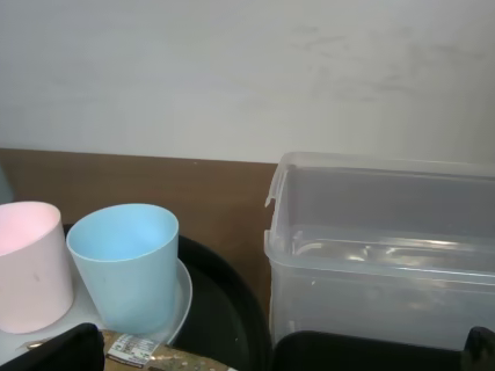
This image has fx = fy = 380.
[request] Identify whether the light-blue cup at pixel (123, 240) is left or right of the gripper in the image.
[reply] Left
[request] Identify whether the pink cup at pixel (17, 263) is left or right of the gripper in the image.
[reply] Left
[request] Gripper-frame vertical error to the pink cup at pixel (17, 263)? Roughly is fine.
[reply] 0.07 m down
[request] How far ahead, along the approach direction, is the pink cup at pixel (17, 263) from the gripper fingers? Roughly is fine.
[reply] Around 0.14 m
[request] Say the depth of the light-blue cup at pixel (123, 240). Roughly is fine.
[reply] Around 0.31 m
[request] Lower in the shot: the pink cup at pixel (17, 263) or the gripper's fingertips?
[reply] The gripper's fingertips
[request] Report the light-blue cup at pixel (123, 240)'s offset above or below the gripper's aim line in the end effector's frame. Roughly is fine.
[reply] 0.08 m down
